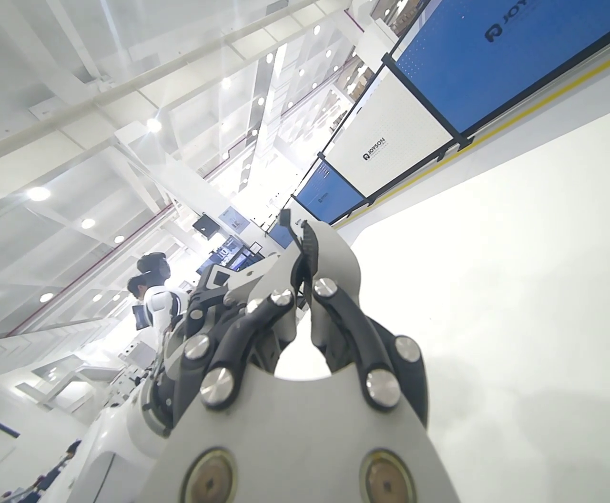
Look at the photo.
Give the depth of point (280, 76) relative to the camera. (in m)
6.45 m
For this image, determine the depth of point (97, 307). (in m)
6.70 m
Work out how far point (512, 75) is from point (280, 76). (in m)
6.54 m
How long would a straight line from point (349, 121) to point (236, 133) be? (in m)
5.56 m
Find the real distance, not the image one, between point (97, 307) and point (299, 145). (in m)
8.41 m
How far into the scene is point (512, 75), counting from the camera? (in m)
1.62 m
